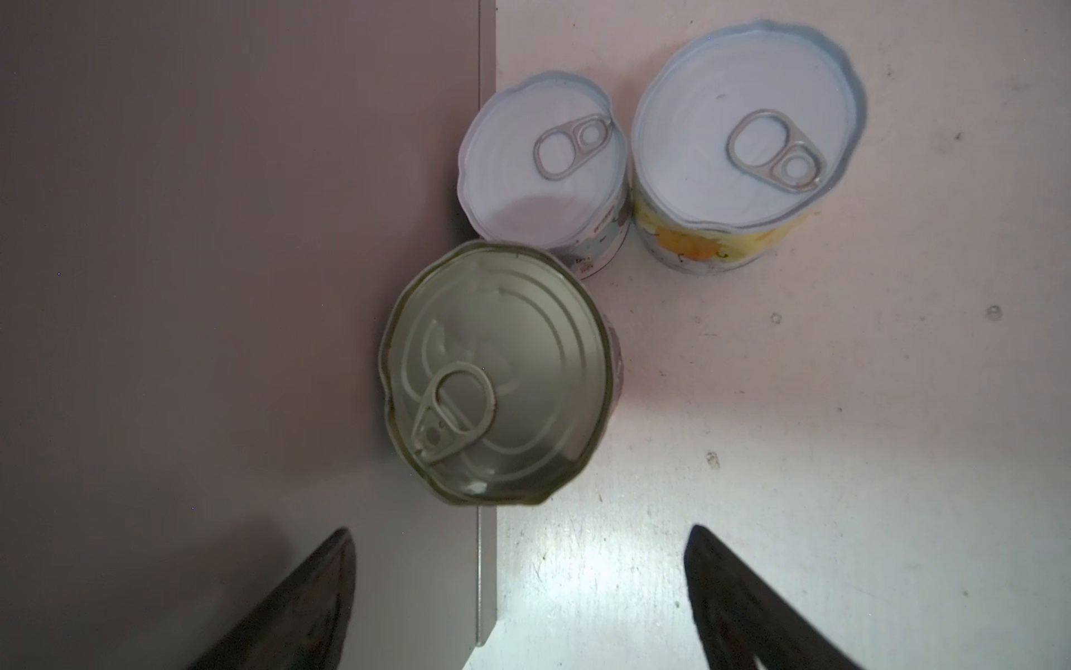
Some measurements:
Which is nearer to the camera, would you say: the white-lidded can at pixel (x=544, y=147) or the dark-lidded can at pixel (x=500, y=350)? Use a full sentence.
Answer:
Of the white-lidded can at pixel (x=544, y=147) and the dark-lidded can at pixel (x=500, y=350), nearest the camera position is the dark-lidded can.
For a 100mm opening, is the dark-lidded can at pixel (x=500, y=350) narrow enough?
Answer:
yes
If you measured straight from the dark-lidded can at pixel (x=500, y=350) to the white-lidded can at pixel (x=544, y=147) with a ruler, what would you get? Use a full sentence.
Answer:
The white-lidded can at pixel (x=544, y=147) lies at a distance from the dark-lidded can at pixel (x=500, y=350) of about 9.4cm.
